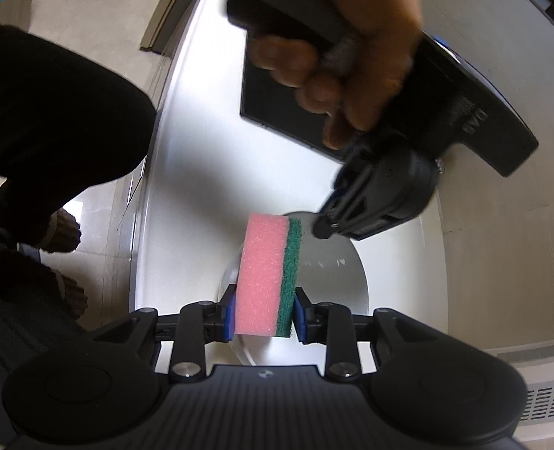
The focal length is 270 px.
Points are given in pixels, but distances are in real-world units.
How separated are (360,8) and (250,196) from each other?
234 mm

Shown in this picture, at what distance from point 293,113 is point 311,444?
395mm

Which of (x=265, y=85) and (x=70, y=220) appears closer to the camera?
(x=265, y=85)

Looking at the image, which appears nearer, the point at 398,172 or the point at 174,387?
the point at 174,387

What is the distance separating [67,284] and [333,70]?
67.6cm

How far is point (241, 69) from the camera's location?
1.107 feet

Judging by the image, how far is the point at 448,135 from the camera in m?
0.119

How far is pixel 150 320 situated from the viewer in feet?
0.257

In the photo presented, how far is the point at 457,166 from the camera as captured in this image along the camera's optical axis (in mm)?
549

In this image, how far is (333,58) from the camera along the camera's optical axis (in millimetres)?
119

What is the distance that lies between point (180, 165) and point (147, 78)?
1.248m

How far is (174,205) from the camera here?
0.791 ft

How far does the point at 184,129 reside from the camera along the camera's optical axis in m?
0.264

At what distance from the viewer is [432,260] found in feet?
1.855

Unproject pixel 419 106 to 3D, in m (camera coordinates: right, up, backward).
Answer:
(0.077, 0.063, -0.120)

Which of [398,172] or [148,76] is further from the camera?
[148,76]

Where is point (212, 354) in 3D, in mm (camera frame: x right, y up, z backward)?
(-60, -123, -228)
